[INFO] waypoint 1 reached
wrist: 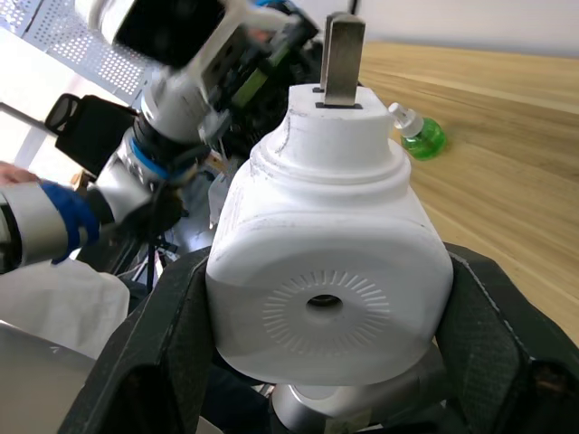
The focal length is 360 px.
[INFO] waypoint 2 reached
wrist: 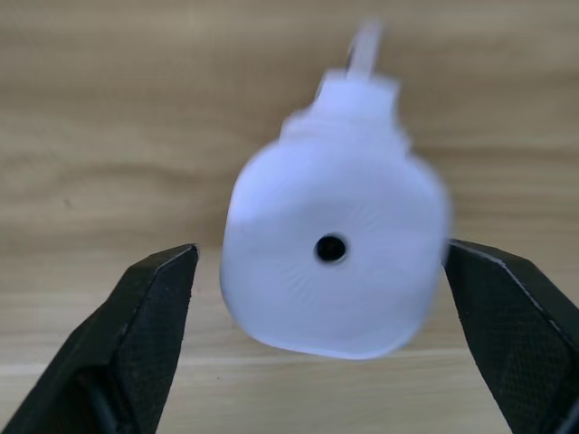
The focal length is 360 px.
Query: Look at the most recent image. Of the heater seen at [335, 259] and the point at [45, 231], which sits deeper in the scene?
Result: The point at [45, 231]
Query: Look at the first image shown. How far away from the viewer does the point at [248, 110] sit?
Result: About 6.7 in
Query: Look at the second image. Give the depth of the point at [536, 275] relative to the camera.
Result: About 2.8 in
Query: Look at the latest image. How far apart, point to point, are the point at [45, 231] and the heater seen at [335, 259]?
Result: About 4.4 in
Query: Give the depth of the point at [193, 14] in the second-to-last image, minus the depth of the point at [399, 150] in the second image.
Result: 2.2 in
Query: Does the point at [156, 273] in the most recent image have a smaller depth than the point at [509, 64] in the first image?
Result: Yes
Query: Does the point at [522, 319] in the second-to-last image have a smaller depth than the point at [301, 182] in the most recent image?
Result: Yes
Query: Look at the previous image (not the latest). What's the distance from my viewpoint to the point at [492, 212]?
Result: About 13.5 in
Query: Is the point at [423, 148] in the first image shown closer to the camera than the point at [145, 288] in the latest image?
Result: No
